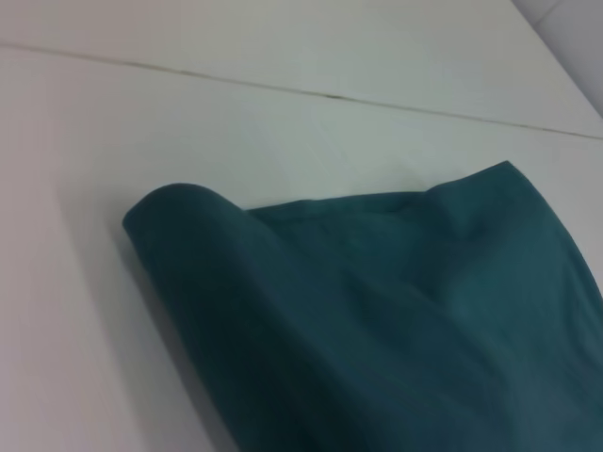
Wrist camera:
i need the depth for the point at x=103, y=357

Roughly 7.9 in.

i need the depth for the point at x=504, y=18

Roughly 28.3 in.

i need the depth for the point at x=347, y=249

Roughly 11.2 in.

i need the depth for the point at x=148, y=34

Roughly 12.6 in.

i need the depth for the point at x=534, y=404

Roughly 11.3 in.

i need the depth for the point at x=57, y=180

Roughly 9.1 in.

